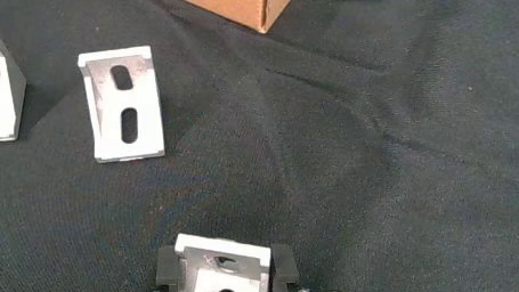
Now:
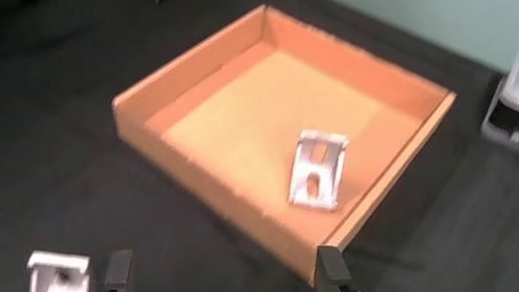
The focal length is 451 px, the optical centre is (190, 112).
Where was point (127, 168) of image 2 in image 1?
out of view
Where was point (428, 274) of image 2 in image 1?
[387, 2]
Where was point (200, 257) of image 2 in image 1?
[136, 31]
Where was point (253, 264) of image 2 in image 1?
[196, 26]
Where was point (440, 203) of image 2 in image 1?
out of view
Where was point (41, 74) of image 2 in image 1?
out of view
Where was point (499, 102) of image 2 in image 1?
out of view
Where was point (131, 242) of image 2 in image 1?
[58, 31]
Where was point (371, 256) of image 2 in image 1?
out of view
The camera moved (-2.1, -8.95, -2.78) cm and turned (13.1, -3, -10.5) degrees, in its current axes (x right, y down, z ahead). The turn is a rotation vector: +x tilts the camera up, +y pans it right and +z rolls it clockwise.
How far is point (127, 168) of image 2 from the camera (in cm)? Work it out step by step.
Match in image 1: out of view, so can't triangulate
Depth by eye ≈ 36.4 cm
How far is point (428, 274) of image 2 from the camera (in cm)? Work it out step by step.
Match in image 1: (387, 2)
Lens distortion: small
With the camera's turn undone = (387, 2) rotated by (-13.1, 3, 10.5) degrees = (419, 145)
Parallax in y = 145 - 274 = -129 px
Pixels from centre = 145 - 112 = 33 px
Depth = (focal length · move down - pixels from centre · move ahead) / parallax = (451 · (-8.95) - 33 · (-2.78)) / (-129) = (-4036.45 - (-91.74)) / (-129) = -3944.71 / (-129) = 30.6 cm
